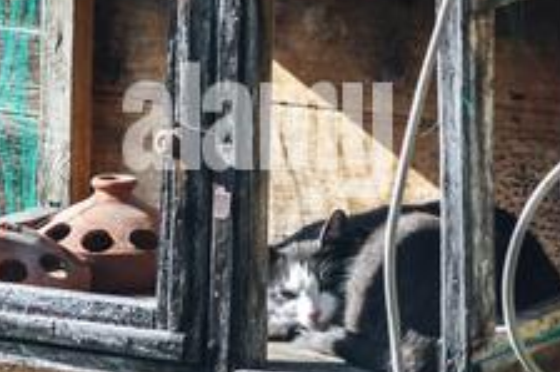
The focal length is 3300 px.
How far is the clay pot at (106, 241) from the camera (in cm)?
584.0
